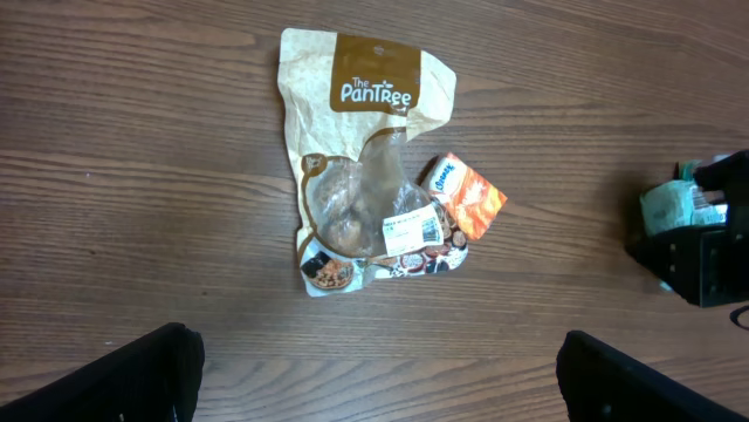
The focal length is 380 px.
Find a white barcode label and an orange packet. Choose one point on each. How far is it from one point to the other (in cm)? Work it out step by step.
White barcode label: pixel (412, 230), depth ~ 30.8 cm
Orange packet: pixel (457, 185), depth ~ 34.5 cm
Gap across the image ~ 5.8 cm
Depth gap = 34.5 - 30.8 = 3.7 cm
Distance = sqrt(gap across the image**2 + depth gap**2) = sqrt(5.8**2 + 3.7**2) = 6.9 cm
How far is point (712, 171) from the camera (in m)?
0.339
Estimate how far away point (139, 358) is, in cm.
7.6
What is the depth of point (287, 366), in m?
0.336
